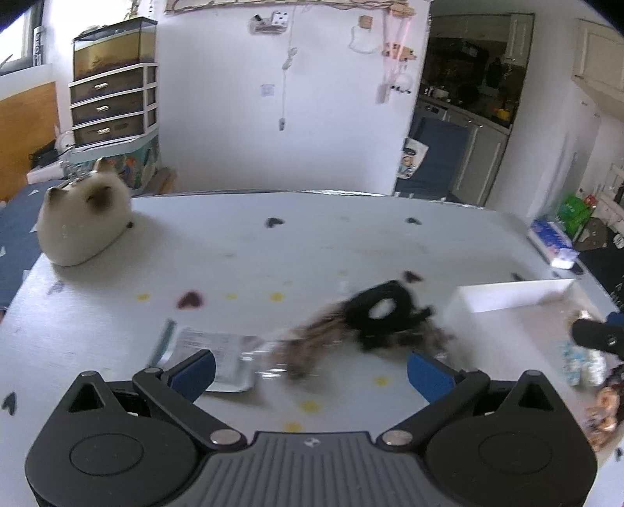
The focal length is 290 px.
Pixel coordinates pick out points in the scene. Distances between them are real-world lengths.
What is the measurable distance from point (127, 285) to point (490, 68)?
340.8cm

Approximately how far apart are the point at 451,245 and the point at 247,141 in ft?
3.385

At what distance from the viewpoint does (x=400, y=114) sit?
45.36 inches

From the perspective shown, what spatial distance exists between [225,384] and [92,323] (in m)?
0.186

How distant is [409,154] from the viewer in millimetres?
1352

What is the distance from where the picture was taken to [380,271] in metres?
0.396

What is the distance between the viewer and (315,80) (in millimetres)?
1011

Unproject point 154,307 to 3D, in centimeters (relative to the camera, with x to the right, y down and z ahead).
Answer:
(-18.1, 2.6, 30.1)

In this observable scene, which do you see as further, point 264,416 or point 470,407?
point 264,416

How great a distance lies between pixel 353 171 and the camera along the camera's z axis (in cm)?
134.2

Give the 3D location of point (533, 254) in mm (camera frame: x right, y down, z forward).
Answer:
(495, -68, 508)

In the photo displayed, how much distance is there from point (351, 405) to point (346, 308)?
9.0 cm

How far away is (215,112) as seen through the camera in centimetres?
103.7

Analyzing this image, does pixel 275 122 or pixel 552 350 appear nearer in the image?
pixel 552 350

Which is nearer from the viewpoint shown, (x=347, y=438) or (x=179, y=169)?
(x=347, y=438)

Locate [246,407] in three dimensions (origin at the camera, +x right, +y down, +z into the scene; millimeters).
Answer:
(-56, 107, 234)

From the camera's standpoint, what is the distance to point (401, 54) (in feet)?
3.025

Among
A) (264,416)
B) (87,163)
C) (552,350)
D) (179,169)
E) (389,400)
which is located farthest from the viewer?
(179,169)

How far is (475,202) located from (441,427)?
2579 millimetres

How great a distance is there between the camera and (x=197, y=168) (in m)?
1.193

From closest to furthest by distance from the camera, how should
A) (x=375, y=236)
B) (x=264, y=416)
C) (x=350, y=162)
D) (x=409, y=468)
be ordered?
1. (x=409, y=468)
2. (x=264, y=416)
3. (x=375, y=236)
4. (x=350, y=162)

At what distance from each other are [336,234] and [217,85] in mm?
999

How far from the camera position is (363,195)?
57.3 centimetres
